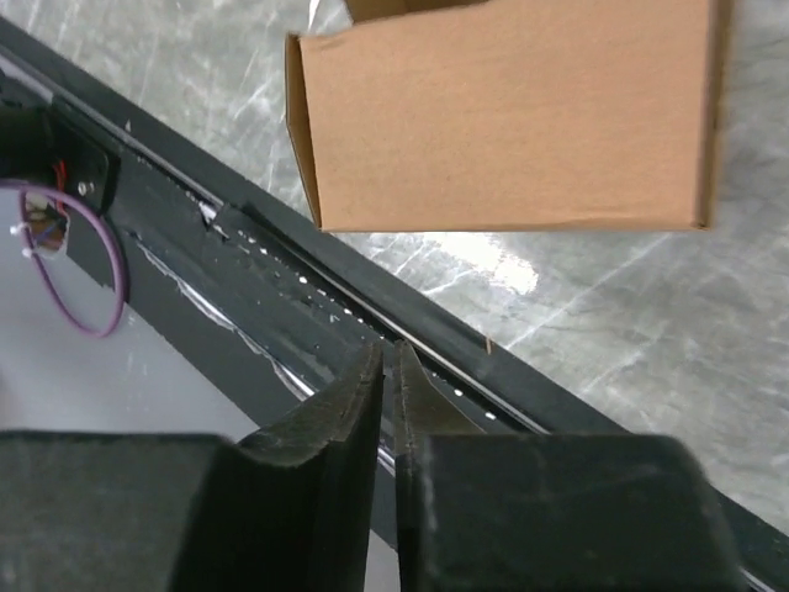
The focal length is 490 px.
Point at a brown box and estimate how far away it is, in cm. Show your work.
Pixel: (448, 114)
Edges: (287, 115), (719, 115)
Apparent size = 719 - 287 = 432 px
Real size ≈ 11.4 cm
Distance from the camera = focal length · real size / apparent size = 490 · 11.4 / 432 = 12.9 cm
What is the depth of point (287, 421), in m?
0.087
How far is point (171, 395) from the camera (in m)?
0.394
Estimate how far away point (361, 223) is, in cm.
14.8
